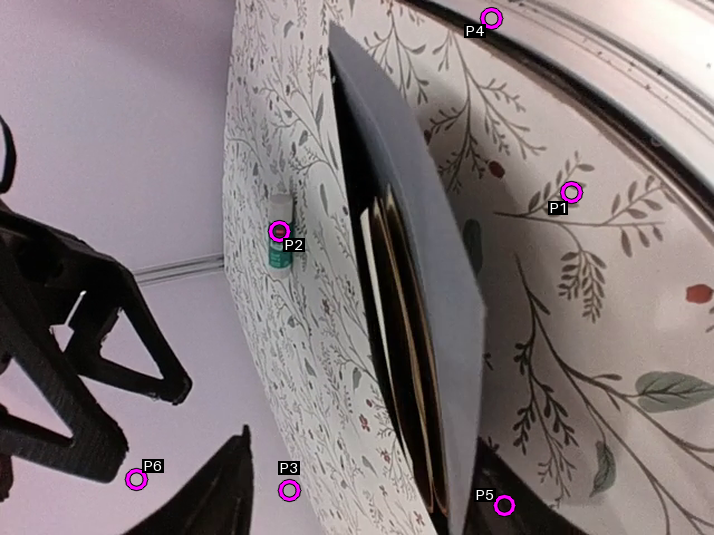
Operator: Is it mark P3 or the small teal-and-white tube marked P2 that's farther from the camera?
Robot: mark P3
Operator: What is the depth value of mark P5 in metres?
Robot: 0.061
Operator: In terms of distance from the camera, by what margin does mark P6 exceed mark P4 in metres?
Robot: 0.437
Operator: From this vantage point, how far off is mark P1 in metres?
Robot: 0.111
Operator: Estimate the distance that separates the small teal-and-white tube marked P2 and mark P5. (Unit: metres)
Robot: 0.319
